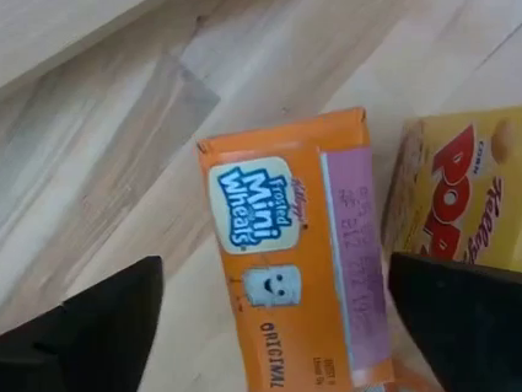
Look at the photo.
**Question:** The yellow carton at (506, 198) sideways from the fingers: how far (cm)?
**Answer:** 6.0 cm to the right to line up with the yellow carton at (506, 198).

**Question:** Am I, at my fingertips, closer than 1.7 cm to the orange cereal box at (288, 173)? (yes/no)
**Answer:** no

